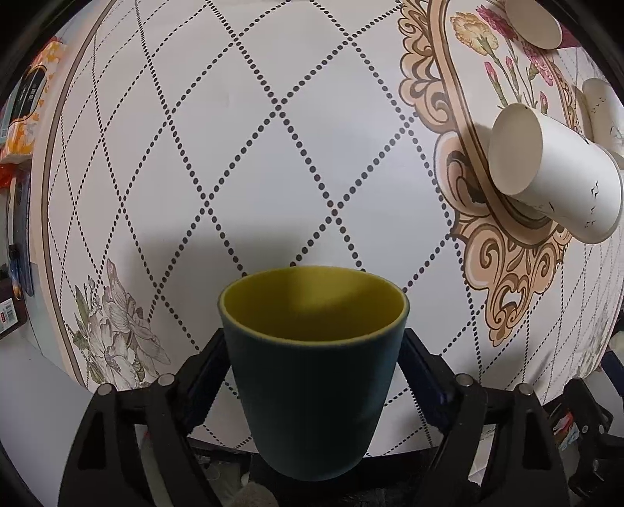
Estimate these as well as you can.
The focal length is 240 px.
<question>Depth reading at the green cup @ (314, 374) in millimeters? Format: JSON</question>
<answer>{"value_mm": 67}</answer>
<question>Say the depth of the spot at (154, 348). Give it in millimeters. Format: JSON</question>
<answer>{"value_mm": 138}</answer>
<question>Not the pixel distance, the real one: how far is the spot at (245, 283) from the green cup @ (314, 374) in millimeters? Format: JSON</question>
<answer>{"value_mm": 54}</answer>
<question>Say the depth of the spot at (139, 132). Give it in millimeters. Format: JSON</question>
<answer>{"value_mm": 102}</answer>
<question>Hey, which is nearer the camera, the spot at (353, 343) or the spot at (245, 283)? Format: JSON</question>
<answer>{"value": "spot at (353, 343)"}</answer>
